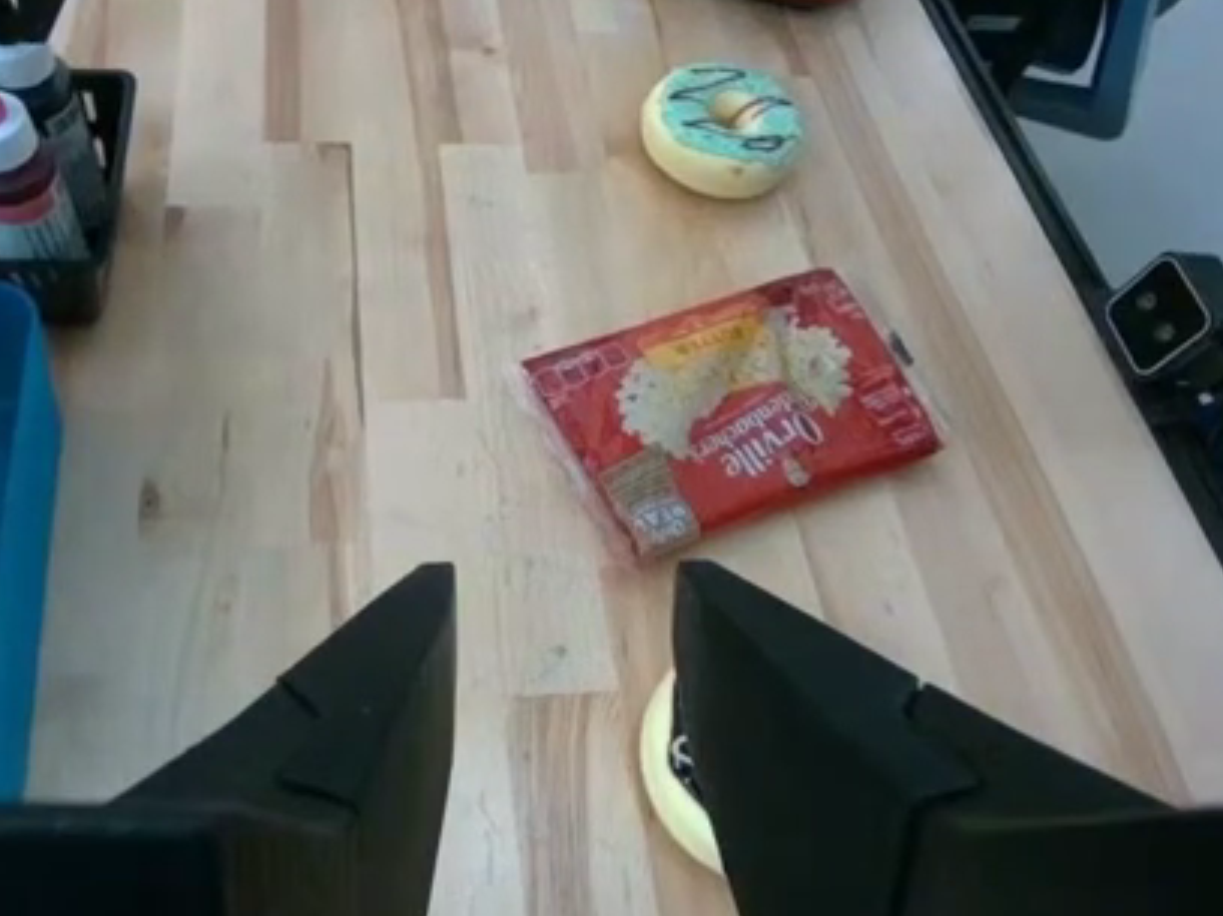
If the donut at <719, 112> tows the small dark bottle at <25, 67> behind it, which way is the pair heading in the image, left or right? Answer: Right.
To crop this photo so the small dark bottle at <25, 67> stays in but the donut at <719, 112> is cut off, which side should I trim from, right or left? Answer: Right.
